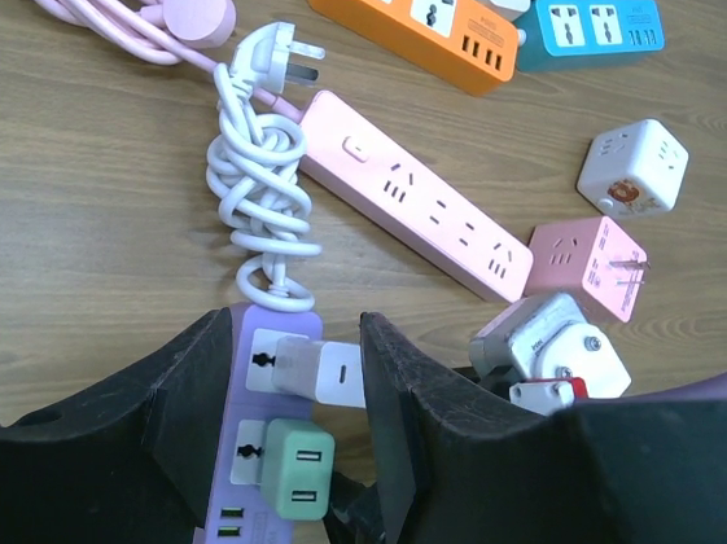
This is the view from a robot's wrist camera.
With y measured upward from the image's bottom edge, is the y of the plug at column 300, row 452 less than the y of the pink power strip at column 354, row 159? yes
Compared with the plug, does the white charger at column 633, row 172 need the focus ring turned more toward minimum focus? no
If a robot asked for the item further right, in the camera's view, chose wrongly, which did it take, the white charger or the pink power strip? the pink power strip
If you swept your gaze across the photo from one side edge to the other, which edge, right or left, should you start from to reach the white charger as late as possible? left
